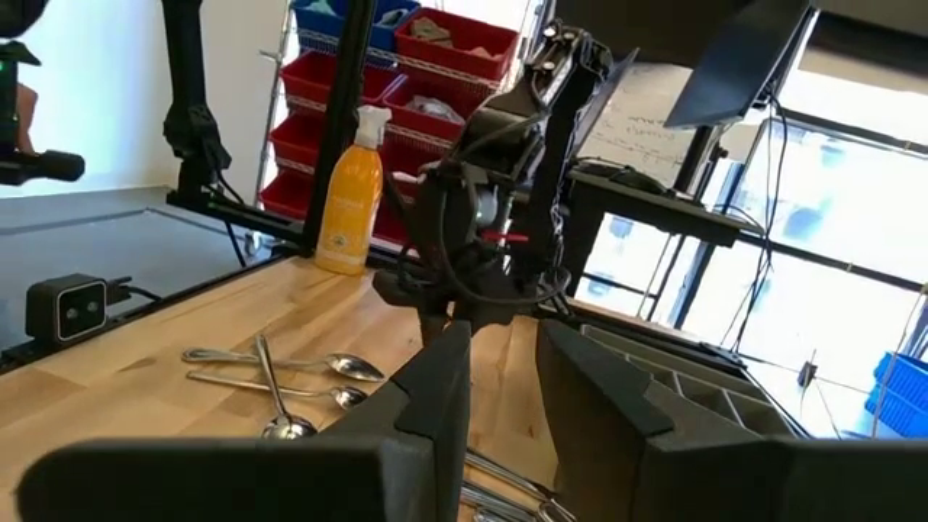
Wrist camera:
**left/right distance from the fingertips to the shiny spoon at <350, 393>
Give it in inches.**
About 4.5 in left, I think.

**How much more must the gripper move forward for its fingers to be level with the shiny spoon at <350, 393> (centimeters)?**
Still 26.2 cm.

